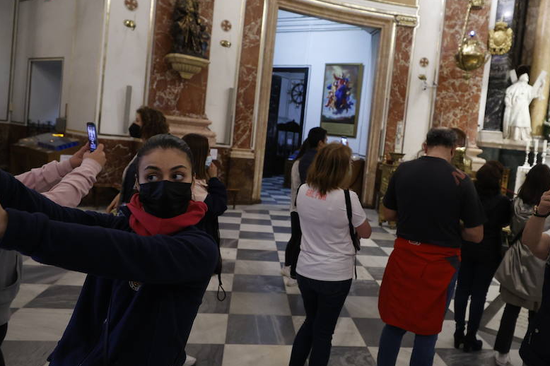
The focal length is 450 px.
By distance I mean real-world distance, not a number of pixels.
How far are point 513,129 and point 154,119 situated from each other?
31.1ft

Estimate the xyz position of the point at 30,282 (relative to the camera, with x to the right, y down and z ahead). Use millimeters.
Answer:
(-2257, 927, 4568)

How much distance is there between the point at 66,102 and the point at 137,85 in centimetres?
160

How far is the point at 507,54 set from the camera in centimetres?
1005

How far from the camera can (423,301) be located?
244 cm

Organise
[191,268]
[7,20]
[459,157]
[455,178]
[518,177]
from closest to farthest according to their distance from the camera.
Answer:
[191,268] < [455,178] < [459,157] < [518,177] < [7,20]

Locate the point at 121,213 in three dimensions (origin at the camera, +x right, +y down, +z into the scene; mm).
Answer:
(-515, 99, 1616)

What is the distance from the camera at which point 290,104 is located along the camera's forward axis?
1418cm

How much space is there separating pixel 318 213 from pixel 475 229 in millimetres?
917

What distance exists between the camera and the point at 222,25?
911cm

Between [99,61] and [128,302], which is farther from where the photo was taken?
[99,61]

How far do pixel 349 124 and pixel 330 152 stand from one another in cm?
997

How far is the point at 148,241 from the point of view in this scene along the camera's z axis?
45.5 inches

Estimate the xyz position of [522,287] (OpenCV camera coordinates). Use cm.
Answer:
(177, 74, 305)

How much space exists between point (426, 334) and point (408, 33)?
367 inches

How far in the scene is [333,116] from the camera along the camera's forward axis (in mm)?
12754

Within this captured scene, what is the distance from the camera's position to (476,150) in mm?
10124

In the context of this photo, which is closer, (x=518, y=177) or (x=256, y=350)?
(x=256, y=350)

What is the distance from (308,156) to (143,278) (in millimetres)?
3370

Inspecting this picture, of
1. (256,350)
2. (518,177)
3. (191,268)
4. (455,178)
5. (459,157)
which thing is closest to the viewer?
(191,268)

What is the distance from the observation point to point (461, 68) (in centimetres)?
994

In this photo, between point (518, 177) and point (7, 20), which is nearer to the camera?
point (518, 177)

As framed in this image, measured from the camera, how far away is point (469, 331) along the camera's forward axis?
3.54 metres
